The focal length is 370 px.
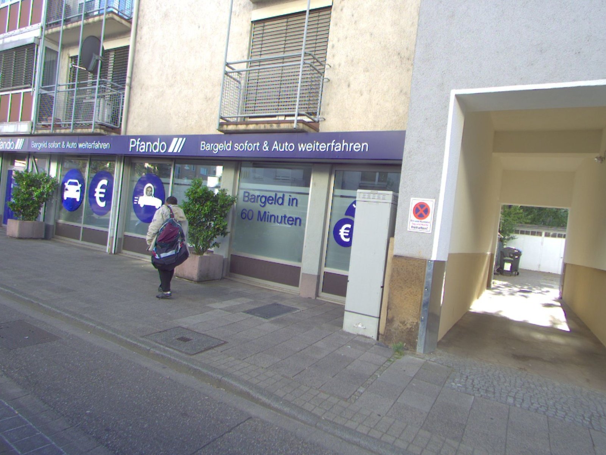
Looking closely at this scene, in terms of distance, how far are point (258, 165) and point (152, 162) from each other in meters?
2.89

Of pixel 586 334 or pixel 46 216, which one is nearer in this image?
pixel 586 334

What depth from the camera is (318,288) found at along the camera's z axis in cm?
689

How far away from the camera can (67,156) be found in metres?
11.9

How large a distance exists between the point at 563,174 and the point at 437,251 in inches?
426

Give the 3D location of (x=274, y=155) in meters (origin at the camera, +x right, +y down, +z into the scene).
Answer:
(-0.51, -1.26, 6.91)

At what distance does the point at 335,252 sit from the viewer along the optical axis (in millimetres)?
6877

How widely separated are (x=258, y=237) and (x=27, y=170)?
816cm

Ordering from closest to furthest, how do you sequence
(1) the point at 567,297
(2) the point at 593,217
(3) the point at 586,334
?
(3) the point at 586,334 → (2) the point at 593,217 → (1) the point at 567,297

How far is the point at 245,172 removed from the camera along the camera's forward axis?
27.1 ft

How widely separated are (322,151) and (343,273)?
209 cm

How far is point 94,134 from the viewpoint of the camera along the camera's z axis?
9.77 m

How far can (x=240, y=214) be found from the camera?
816cm

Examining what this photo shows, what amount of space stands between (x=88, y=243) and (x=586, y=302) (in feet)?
41.6

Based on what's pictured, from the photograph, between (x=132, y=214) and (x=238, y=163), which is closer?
(x=238, y=163)

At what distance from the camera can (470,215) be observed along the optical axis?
667 centimetres

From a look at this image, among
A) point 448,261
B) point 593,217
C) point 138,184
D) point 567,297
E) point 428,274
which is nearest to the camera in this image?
point 428,274

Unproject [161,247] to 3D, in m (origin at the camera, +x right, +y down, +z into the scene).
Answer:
(-2.13, 0.30, 5.80)

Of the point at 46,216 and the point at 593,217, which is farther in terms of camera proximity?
the point at 46,216

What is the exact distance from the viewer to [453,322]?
240 inches

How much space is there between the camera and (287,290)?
7277mm

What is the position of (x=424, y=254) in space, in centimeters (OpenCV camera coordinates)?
(150, 33, 453)

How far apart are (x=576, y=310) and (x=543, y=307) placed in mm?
737
